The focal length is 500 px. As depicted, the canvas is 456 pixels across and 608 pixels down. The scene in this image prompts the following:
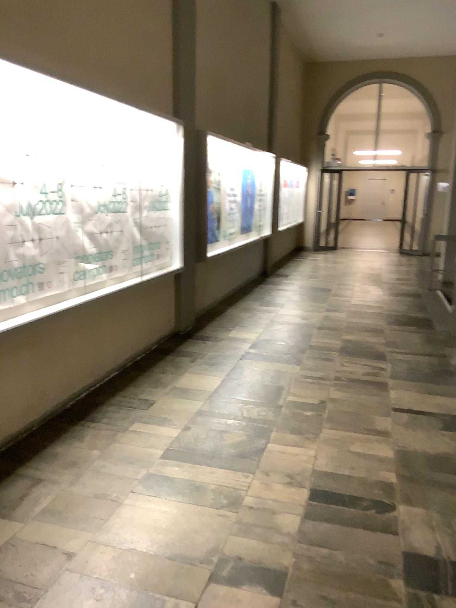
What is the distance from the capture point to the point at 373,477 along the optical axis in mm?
2787

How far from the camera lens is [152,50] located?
14.3ft

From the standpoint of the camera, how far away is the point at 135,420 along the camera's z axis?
3.39 metres

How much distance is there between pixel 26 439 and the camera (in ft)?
10.1

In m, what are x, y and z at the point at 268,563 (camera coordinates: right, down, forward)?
(0.17, 1.12, 2.11)

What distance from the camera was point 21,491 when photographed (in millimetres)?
2572

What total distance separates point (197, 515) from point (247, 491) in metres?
0.33

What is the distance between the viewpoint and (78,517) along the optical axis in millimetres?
2363

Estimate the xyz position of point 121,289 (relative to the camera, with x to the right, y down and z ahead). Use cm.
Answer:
(-88, -6, 415)

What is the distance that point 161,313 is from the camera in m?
4.97

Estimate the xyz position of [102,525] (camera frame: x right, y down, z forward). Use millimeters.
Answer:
(-580, 1056, 2318)

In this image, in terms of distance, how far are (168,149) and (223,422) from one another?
2.70m

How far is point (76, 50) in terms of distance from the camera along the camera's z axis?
331 cm

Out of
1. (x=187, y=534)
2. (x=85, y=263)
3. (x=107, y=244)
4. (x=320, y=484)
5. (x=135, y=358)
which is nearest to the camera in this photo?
(x=187, y=534)

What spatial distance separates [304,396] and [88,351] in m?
1.68

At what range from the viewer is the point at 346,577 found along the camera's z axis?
6.67ft

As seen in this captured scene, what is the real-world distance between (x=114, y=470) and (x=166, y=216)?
8.97 ft

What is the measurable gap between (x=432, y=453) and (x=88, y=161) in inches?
117

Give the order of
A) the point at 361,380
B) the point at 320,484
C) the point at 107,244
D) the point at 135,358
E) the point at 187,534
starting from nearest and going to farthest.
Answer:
1. the point at 187,534
2. the point at 320,484
3. the point at 107,244
4. the point at 361,380
5. the point at 135,358

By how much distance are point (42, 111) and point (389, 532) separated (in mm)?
2931

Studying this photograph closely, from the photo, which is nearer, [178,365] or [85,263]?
[85,263]

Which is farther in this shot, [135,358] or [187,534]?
[135,358]

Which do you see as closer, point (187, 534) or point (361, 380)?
point (187, 534)
